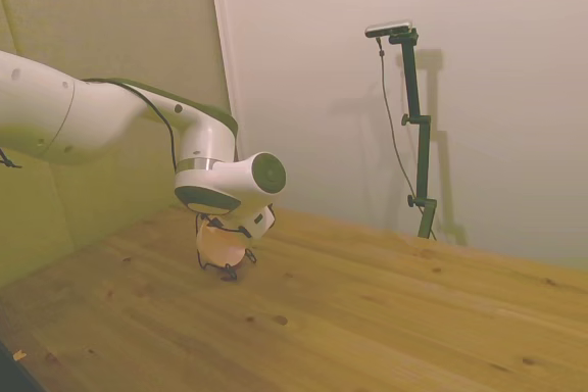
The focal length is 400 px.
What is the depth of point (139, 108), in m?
0.559
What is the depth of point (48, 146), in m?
0.471
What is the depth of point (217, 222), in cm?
87.2
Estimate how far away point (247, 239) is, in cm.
80.8
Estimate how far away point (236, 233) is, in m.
0.826
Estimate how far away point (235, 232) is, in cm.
82.6
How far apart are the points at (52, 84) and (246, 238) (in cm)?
48.6
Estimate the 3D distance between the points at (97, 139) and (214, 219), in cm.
43.5
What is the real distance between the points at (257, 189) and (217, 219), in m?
0.271
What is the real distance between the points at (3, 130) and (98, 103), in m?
0.106
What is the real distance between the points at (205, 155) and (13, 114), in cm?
28.3
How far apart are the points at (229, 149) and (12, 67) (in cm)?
33.5
